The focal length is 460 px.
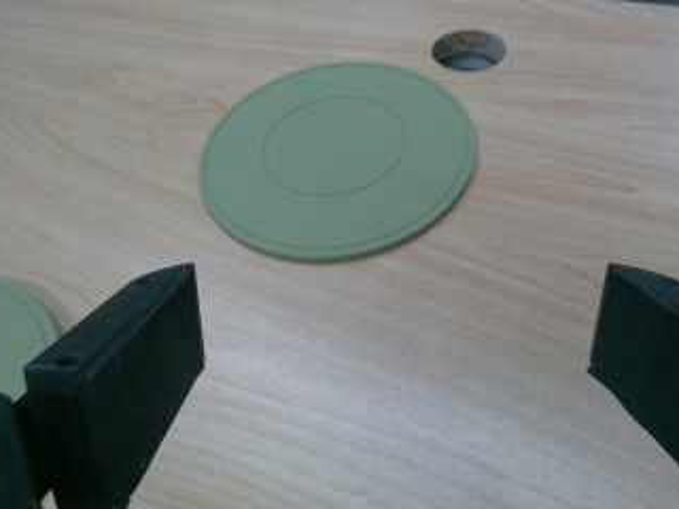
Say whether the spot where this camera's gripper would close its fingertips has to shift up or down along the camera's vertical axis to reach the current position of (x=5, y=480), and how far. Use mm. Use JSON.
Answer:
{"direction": "down", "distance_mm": 20}

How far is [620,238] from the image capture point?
8.32 inches

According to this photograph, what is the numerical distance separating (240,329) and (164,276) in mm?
129

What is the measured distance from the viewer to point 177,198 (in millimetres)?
266

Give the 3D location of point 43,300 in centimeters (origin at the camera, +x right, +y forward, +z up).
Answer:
(-15.0, 23.9, -2.3)

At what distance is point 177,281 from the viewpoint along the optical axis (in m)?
0.086

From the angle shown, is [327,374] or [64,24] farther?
[64,24]

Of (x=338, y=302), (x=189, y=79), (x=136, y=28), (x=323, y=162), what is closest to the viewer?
(x=338, y=302)

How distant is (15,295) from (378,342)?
17.6 centimetres

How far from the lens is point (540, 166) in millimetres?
243

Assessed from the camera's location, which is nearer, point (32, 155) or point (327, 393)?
point (327, 393)

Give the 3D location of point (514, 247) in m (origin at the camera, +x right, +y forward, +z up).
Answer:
(0.084, 0.217, 0.003)

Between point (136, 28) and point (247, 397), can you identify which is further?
point (136, 28)

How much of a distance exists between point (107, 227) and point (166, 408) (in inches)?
8.24

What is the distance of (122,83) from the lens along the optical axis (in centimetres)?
34.2

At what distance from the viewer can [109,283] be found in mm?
238

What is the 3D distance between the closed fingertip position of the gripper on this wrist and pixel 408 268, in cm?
10.9

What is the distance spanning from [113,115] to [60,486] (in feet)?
1.016

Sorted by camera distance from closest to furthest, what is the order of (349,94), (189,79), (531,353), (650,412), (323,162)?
(650,412), (531,353), (323,162), (349,94), (189,79)

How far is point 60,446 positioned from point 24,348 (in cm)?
18.2

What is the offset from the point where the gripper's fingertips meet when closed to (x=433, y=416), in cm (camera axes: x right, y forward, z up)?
(2.4, 6.7, -5.7)

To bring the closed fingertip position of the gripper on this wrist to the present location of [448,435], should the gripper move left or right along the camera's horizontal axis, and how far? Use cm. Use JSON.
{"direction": "right", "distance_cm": 2.9}

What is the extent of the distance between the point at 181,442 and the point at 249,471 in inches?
1.24

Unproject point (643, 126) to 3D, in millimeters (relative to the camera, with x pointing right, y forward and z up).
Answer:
(170, 249, 72)

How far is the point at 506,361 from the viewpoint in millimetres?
187

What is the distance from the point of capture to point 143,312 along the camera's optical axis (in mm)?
76

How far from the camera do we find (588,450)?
16.5 cm
